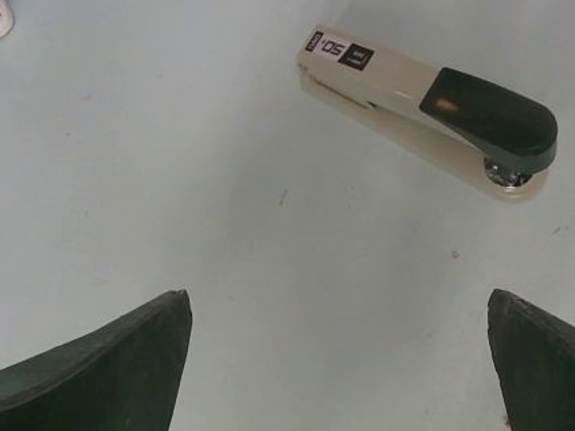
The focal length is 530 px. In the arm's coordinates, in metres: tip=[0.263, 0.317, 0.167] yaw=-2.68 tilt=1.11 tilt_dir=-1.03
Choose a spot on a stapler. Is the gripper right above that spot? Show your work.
Stapler: at (482, 132)
Going straight down, the gripper lands at: (378, 321)
Error right in the image ≈ 0.057 m
Error up in the image ≈ 0.082 m
Image right, in the arm's axes = (cos(yaw), sin(yaw)) = (cos(-2.68), sin(-2.68)) = (-0.895, -0.445)
Image up, in the arm's axes = (-sin(yaw), cos(yaw)) = (0.445, -0.895)
Move = error right × image right + error up × image up = 0.057 × (-0.895, -0.445) + 0.082 × (0.445, -0.895) = (-0.015, -0.099) m
New position = tip + move = (0.263, 0.317) + (-0.015, -0.099) = (0.248, 0.218) m
Distance to move = √((-0.015)² + (-0.099)²) = 0.100 m
Lined up (within 0.02 m)? 0.100 ≥ 0.02, so no
